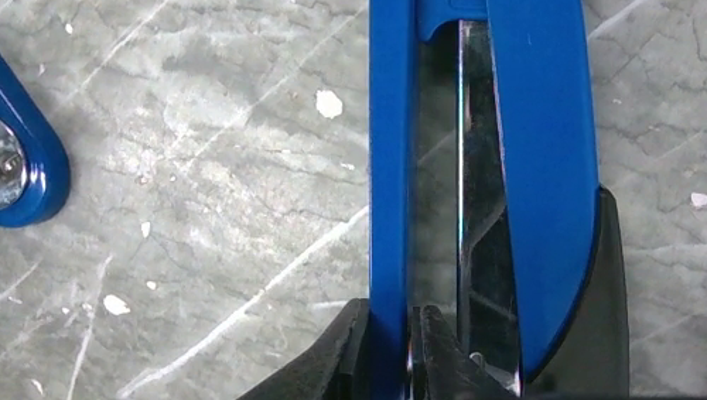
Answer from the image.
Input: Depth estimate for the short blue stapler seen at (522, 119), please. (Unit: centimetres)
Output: Roughly 12.6 cm
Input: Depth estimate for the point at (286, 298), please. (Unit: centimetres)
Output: Roughly 18.2 cm
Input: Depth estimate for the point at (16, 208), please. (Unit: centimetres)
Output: Roughly 18.8 cm
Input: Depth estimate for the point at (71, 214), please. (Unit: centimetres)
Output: Roughly 19.4 cm
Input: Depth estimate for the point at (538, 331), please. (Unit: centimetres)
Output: Roughly 13.1 cm
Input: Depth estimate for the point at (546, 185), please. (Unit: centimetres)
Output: Roughly 12.7 cm
